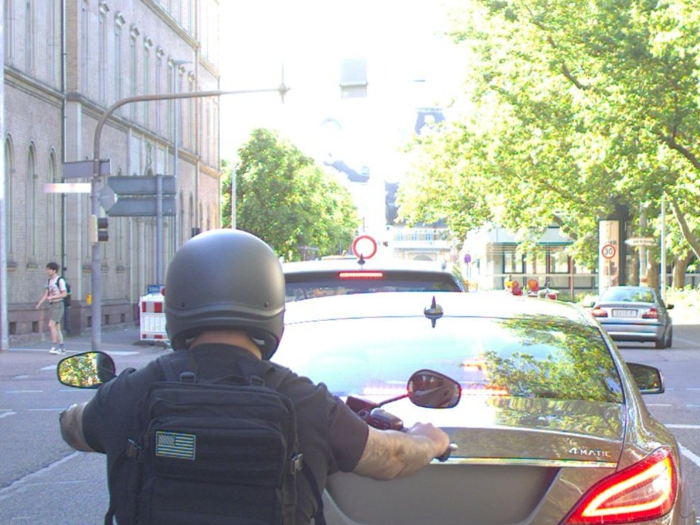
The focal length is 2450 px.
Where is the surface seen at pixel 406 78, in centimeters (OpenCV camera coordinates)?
(121, -386, 5184)

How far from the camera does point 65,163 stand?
57.8 meters

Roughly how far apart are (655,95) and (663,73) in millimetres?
696

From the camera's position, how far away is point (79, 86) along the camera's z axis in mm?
59020

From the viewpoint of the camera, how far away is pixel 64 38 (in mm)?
57861

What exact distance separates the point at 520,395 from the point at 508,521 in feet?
2.31

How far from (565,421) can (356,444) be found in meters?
3.10

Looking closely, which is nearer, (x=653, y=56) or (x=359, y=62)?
(x=359, y=62)

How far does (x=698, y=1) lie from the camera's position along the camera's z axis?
58.7 meters

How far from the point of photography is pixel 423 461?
545 cm

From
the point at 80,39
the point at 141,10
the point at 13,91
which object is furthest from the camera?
the point at 141,10

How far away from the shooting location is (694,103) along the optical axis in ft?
228

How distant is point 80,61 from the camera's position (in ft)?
198

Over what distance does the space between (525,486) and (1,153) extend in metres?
44.0

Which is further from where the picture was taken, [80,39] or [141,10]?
[141,10]

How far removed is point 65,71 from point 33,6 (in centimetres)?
405

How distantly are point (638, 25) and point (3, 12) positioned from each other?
24312 mm

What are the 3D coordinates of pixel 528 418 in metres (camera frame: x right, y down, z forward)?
(0.59, 0.51, 8.08)

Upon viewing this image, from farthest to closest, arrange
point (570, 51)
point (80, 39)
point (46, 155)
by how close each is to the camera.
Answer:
point (570, 51) → point (80, 39) → point (46, 155)

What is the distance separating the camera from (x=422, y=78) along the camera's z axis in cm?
5185

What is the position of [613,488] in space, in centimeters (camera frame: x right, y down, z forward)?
(87, 74, 801)

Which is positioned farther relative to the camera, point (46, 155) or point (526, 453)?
point (46, 155)

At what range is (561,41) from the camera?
77082 millimetres
